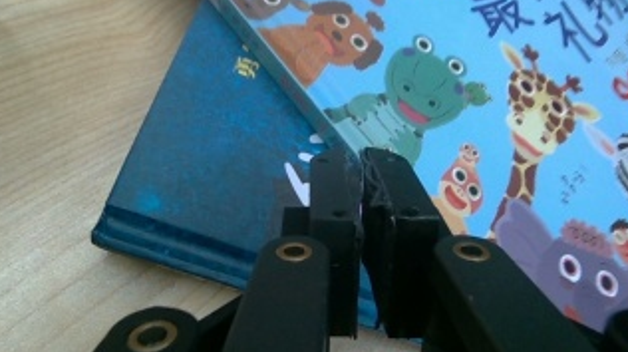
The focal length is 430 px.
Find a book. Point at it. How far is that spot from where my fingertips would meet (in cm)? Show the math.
Where the fingertips would meet: pixel (350, 186), depth ≈ 11.2 cm
Book: pixel (213, 174), depth ≈ 12.6 cm
Ahead = object depth − fingertip depth = 12.6 − 11.2 = 1.4 cm
Right of the fingertips ≈ -3.9 cm
Down from the fingertips ≈ -0.3 cm
Total distance = √(ahead² + right² + down²) = √(1.4² + (-3.9)² + (-0.3)²) = 4.2 cm
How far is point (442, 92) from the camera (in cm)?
15.2
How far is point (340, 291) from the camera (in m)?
0.080
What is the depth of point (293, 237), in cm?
7.6
